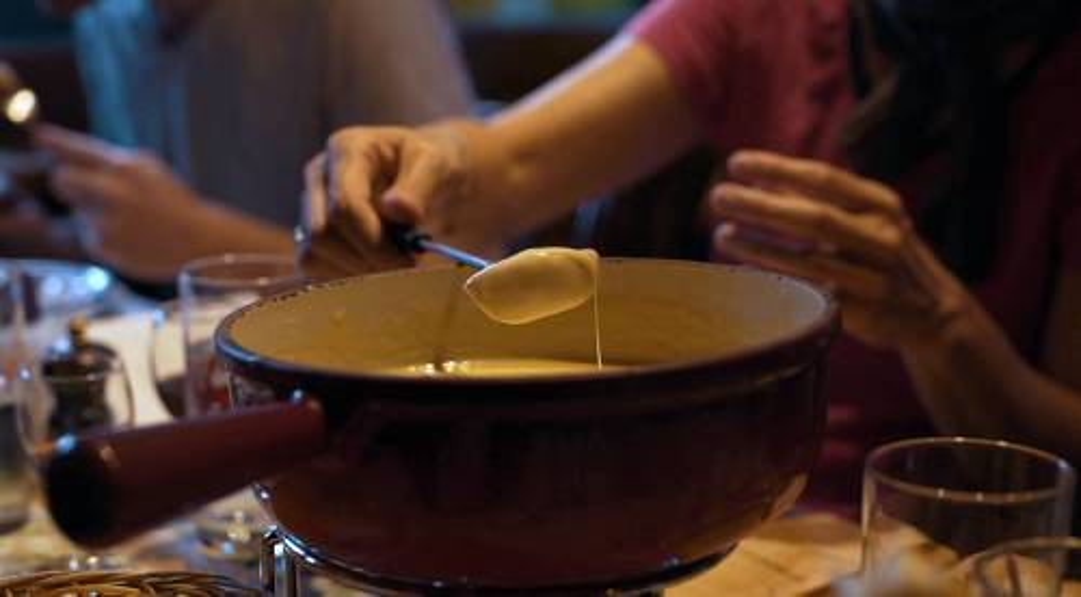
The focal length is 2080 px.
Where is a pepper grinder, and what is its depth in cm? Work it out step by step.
Pixel: (78, 381)
Edge pixels: (78, 319), (78, 431)
Size in pixels = 431 - 319 = 112 px
Physical size ≈ 5.6 cm
Depth = focal length * physical size / size in pixels = 2080 * 5.6 / 112 = 104.0 cm
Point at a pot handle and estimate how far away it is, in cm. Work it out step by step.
Pixel: (174, 468)
Edge pixels: (48, 505), (325, 422)
Size in pixels = sqrt((325 - 48)^2 + (505 - 422)^2) = 289 px
Physical size ≈ 9.0 cm
Depth = focal length * physical size / size in pixels = 2080 * 9.0 / 289 = 64.8 cm
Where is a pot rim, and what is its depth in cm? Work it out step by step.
Pixel: (535, 383)
Edge pixels: (219, 353), (837, 332)
Size in pixels = sqrt((837 - 219)^2 + (353 - 332)^2) = 618 px
Physical size ≈ 21.1 cm
Depth = focal length * physical size / size in pixels = 2080 * 21.1 / 618 = 71.0 cm
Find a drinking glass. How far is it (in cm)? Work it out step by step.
Pixel: (206, 373)
Edge pixels: (217, 556), (221, 256)
Size in pixels = sqrt((221 - 217)^2 + (556 - 256)^2) = 300 px
Physical size ≈ 14.6 cm
Depth = focal length * physical size / size in pixels = 2080 * 14.6 / 300 = 101.2 cm
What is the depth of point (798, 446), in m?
0.725
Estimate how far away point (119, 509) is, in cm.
64.0
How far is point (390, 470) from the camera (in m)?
0.682
